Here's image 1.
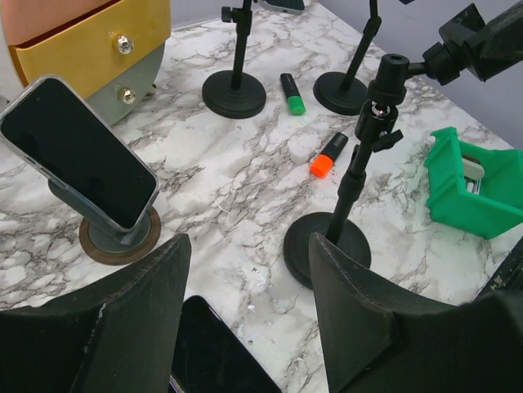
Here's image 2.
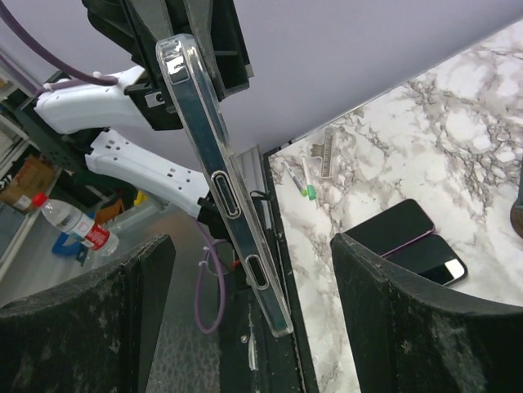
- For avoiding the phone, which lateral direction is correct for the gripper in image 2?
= left
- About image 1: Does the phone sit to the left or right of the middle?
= left
